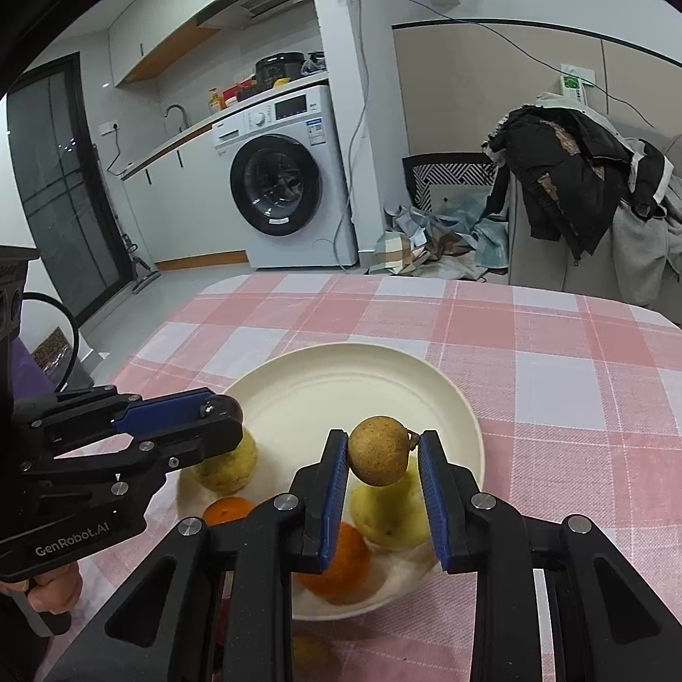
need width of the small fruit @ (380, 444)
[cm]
2.2 centimeters.
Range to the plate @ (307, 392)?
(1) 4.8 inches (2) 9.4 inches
2
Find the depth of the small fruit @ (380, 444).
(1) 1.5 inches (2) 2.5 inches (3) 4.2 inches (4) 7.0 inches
3
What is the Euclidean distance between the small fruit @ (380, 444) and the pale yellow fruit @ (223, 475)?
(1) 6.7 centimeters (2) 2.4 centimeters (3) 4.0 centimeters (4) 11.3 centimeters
4
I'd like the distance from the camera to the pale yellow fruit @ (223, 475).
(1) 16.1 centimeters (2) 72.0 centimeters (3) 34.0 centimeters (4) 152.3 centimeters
1
